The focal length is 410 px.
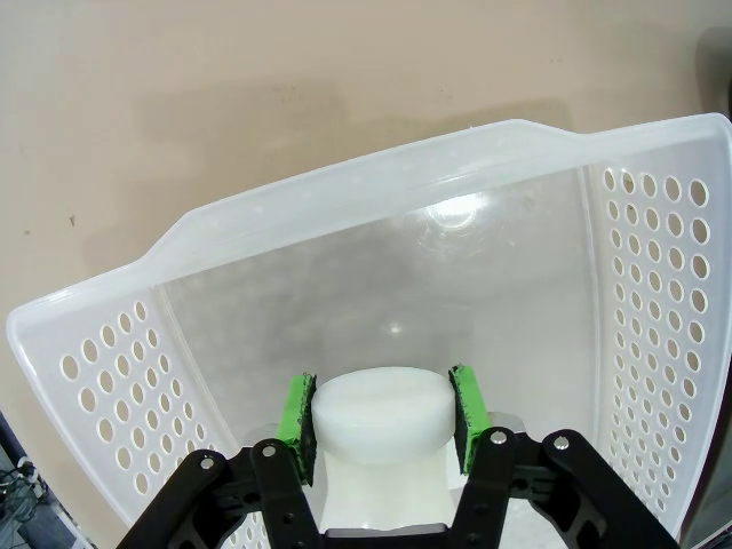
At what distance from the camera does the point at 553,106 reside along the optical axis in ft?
0.472

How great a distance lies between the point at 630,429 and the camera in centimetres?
16.2

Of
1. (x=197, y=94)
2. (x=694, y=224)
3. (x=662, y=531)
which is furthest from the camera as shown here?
(x=197, y=94)

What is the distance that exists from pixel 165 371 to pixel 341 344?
0.243ft

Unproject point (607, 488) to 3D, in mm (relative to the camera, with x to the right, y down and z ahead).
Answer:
(58, 50, 79)

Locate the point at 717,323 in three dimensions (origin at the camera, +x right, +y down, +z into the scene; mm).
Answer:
(113, 14, 98)

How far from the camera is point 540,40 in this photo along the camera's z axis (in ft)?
0.445

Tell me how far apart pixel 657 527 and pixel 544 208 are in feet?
0.406

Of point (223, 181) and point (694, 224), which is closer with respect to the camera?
point (694, 224)

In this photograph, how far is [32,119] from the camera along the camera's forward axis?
0.135 m

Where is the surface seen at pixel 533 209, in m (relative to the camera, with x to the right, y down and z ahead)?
(0.067, -0.028, 0.155)

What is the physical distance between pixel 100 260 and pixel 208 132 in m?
0.075

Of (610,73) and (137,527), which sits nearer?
(137,527)

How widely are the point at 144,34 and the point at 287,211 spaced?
12.3 cm

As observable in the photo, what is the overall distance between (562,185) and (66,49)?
22.0cm

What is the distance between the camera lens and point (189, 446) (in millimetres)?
153

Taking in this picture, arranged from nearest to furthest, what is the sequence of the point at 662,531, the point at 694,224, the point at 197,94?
the point at 662,531
the point at 694,224
the point at 197,94

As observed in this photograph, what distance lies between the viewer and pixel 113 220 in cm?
15.1

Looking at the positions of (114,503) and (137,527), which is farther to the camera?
(114,503)

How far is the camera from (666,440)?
0.133 metres

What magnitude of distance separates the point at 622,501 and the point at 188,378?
166mm

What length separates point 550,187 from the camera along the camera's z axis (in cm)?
15.2

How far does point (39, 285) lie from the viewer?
0.519 feet
